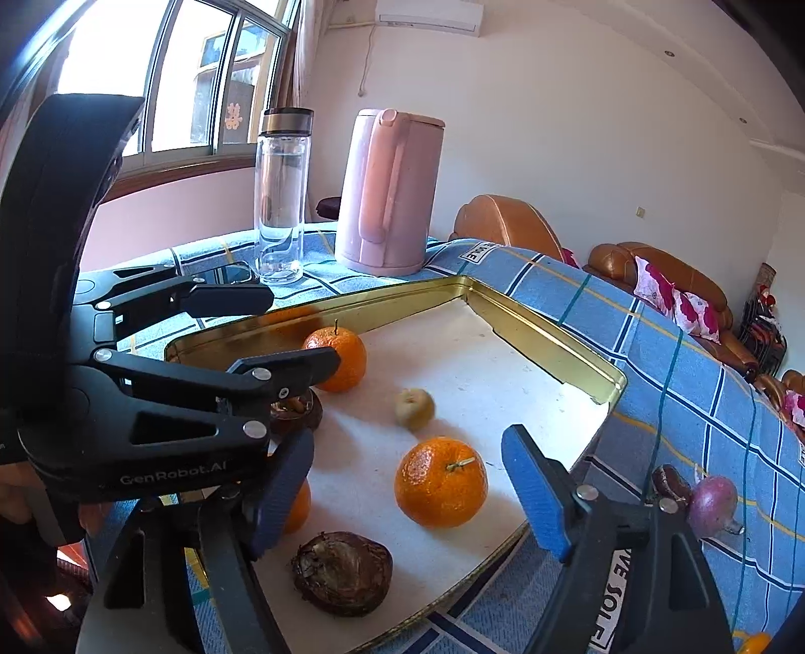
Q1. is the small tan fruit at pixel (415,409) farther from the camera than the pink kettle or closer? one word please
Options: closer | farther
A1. closer

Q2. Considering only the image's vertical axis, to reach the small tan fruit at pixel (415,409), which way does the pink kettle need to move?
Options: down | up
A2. down

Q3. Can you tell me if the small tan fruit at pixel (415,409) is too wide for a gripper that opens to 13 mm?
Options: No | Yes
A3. Yes

